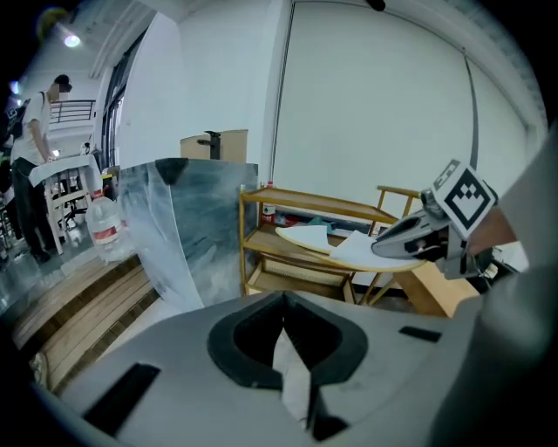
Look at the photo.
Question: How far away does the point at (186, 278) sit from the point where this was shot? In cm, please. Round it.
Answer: 37 centimeters.

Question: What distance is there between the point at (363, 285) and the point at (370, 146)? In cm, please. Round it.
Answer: 97 centimeters.

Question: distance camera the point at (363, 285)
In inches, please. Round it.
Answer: 33 inches.

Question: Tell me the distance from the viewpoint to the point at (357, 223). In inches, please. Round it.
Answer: 35 inches.

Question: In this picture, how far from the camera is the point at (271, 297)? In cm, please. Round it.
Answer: 9 centimeters.

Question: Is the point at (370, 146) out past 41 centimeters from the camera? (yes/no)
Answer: Yes.

